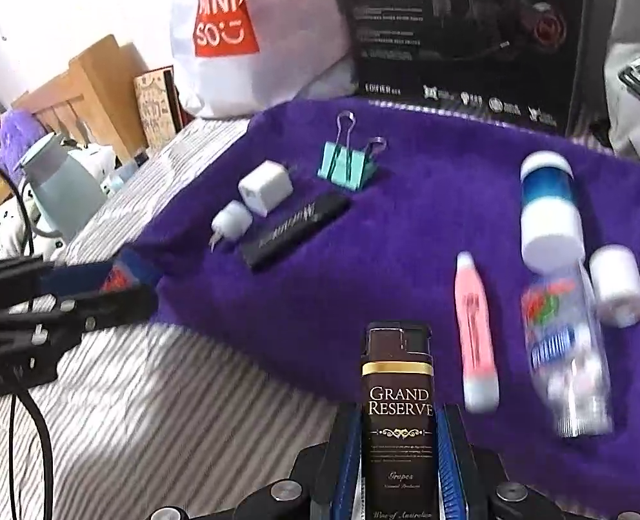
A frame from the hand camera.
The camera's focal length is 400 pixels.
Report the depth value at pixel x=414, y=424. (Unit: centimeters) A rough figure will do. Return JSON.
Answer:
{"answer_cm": 11}
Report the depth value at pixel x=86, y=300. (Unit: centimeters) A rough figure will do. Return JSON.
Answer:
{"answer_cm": 16}
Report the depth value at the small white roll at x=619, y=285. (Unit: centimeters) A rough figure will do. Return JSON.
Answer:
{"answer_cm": 15}
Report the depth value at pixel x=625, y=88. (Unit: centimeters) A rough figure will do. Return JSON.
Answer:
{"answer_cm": 21}
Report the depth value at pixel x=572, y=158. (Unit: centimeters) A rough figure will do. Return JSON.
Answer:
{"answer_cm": 22}
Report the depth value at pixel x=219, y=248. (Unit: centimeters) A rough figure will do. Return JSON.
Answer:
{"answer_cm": 29}
